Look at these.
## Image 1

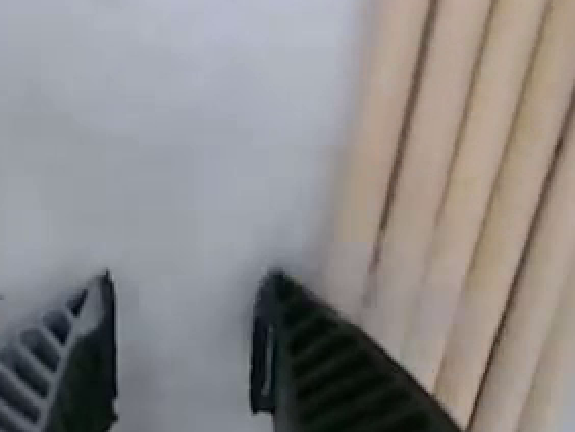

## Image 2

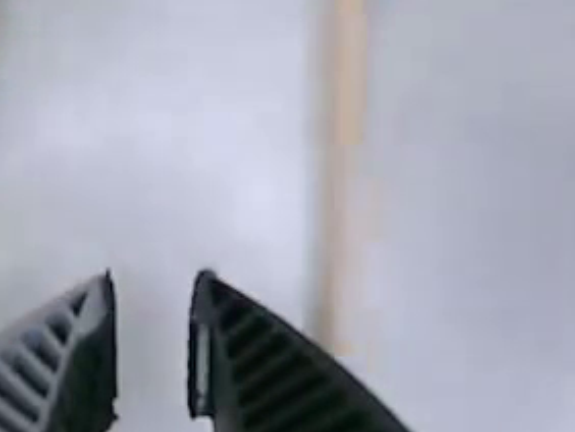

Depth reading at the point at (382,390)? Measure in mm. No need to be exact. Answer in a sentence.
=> The camera's distance to the point at (382,390) comes out to 163 mm.
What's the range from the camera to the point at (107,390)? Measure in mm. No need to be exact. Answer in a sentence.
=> The distance between the lens and the point at (107,390) is 126 mm.
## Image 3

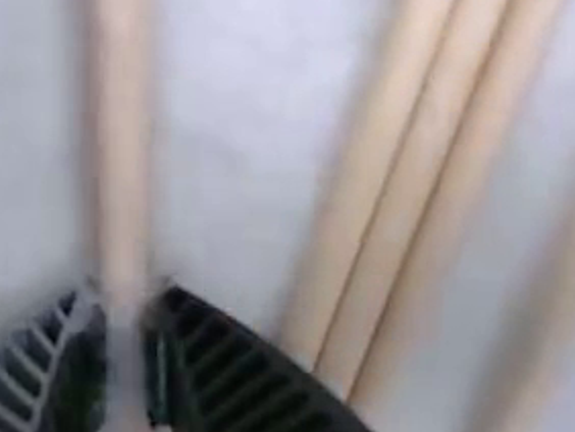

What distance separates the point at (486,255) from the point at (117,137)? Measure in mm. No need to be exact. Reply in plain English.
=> Straight-line distance, the point at (486,255) to the point at (117,137): 52 mm.
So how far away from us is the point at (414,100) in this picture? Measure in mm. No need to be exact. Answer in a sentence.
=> In camera coordinates, the point at (414,100) has a depth of 119 mm.
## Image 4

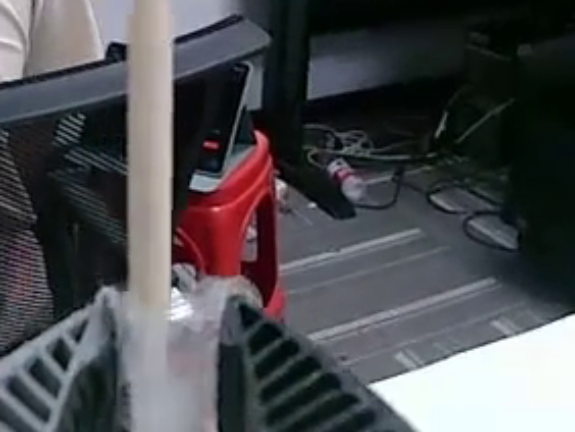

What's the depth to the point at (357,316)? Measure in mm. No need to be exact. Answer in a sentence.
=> From the lens, the point at (357,316) is about 1817 mm away.
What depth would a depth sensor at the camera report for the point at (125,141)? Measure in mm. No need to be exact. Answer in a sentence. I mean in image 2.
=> From the lens, the point at (125,141) is about 137 mm away.
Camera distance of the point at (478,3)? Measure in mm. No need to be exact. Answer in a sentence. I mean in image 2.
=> From where the picture was taken, the point at (478,3) is about 131 mm away.
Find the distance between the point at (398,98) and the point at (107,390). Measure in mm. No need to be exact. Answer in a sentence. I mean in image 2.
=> The distance separating the point at (398,98) and the point at (107,390) is roughly 59 mm.
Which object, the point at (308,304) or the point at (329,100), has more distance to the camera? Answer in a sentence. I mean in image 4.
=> Looking at the point at (308,304) and the point at (329,100), the one further back is the point at (329,100).
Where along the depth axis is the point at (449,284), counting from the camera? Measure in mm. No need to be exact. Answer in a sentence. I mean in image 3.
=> The camera's distance to the point at (449,284) comes out to 131 mm.
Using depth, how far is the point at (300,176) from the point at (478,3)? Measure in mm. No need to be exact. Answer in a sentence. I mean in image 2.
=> distance from the point at (300,176) to the point at (478,3) is roughly 36 mm
